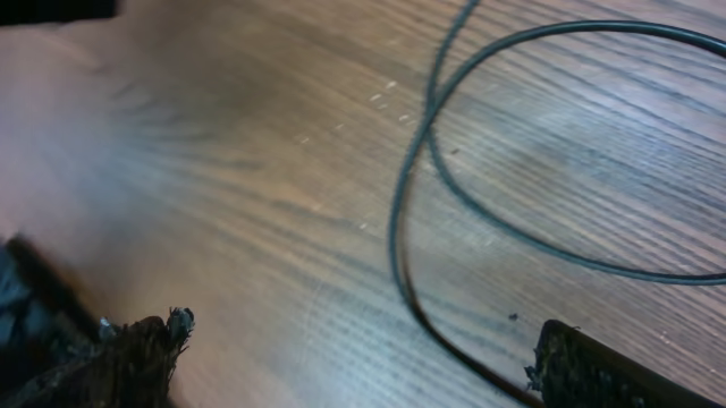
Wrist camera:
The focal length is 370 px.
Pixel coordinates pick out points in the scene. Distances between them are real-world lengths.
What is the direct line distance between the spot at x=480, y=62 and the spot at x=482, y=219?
They're about 78 mm apart.
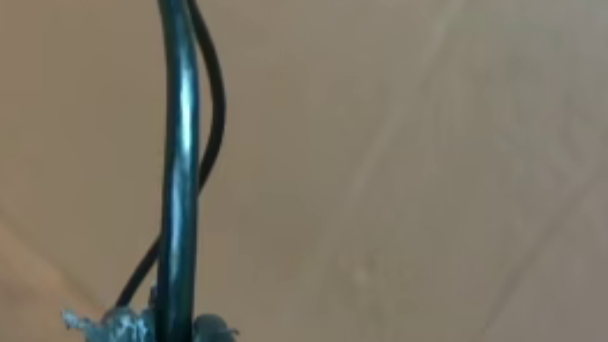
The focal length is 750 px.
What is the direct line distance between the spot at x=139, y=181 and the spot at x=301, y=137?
They're about 197 mm apart.
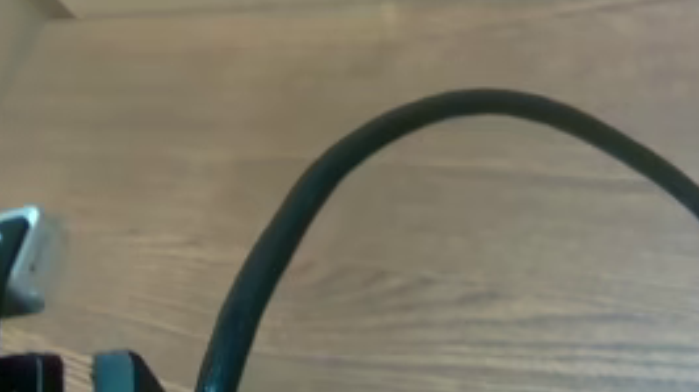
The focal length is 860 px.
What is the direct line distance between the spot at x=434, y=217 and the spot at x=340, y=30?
They're about 233 mm apart.
